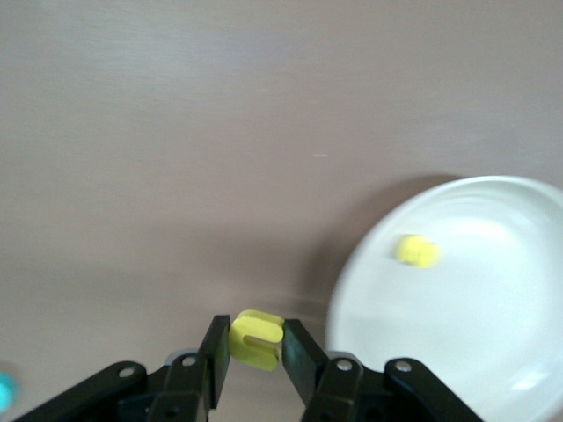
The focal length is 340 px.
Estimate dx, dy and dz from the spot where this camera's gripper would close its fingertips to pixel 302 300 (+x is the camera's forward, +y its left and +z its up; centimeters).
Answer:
(7.0, -2.3, -0.1)

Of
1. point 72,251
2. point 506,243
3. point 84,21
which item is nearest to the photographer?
point 84,21

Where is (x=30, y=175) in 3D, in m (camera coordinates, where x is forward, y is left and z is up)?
(0.199, 0.150, 0.022)

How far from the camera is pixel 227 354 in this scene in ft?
0.50

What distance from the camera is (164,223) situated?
214 millimetres

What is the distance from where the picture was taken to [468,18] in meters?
0.21

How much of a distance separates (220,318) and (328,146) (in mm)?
125

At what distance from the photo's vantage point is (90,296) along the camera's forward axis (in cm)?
21.6

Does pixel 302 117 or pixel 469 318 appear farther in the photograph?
pixel 469 318

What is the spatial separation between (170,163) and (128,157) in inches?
0.96

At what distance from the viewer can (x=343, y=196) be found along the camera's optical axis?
22.4 cm

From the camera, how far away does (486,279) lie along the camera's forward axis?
0.24 meters

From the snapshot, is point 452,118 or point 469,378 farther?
point 469,378

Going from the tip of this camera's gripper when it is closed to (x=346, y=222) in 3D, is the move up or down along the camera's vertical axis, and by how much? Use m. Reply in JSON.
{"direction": "up", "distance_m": 0.053}

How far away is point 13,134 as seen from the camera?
19.4cm

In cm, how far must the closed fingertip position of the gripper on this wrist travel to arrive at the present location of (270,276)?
6.7

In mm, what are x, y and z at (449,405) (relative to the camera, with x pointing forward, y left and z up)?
(91, -45, -52)

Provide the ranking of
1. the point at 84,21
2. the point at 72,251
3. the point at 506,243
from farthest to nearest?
1. the point at 506,243
2. the point at 72,251
3. the point at 84,21

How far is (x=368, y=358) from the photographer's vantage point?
24.3cm

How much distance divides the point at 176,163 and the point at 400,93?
149 mm

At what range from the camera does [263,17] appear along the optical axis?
0.20 meters

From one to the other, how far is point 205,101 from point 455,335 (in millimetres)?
240

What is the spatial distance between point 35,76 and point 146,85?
0.06 meters

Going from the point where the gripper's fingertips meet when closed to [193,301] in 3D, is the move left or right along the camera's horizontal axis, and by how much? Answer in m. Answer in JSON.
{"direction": "left", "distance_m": 0.049}

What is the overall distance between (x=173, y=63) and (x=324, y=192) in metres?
0.12

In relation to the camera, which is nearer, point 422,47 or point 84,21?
point 84,21

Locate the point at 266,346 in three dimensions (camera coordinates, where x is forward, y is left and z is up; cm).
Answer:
(15.2, 0.7, -6.0)
